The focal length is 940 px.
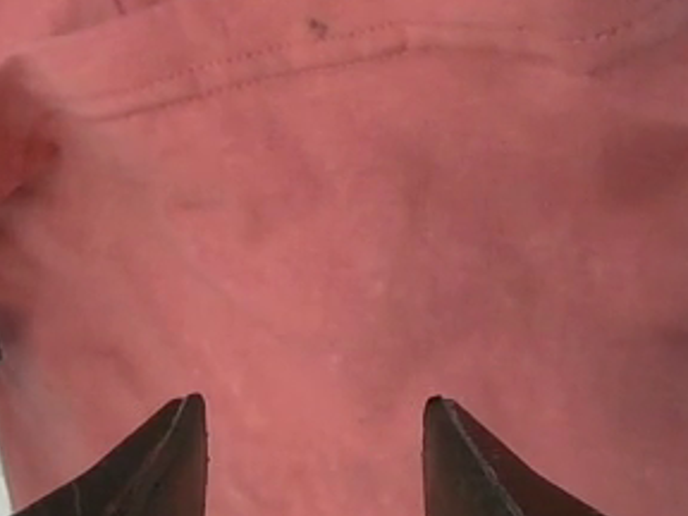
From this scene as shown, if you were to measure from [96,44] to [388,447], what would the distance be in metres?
0.110

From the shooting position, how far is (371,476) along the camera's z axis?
21.7 centimetres

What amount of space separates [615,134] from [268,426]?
0.116 meters

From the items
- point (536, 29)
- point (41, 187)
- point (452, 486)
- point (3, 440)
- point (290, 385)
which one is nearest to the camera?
point (452, 486)

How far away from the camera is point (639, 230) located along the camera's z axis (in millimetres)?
166

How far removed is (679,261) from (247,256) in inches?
3.80

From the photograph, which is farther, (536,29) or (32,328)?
(32,328)

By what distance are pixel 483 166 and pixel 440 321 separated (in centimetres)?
3.4

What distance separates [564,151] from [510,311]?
1.36 inches

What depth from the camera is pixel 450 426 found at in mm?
128

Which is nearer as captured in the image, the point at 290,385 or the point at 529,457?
the point at 529,457

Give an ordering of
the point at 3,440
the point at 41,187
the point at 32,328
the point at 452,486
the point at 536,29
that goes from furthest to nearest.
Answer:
1. the point at 3,440
2. the point at 32,328
3. the point at 41,187
4. the point at 536,29
5. the point at 452,486

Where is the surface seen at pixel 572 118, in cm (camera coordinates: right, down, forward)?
(3.9, -2.4, 16.4)

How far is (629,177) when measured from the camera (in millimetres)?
163

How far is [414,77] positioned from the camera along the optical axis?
0.188m

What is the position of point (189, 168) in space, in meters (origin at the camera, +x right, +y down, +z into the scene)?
(-0.035, -0.020, 0.212)

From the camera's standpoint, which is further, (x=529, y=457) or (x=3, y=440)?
(x=3, y=440)

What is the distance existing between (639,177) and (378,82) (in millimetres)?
58

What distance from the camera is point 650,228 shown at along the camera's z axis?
0.164m

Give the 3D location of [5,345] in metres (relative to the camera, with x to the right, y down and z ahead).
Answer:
(-0.103, 0.027, 0.283)

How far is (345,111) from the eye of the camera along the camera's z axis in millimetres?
199

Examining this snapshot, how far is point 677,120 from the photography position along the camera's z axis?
153 millimetres

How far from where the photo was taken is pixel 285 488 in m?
0.235
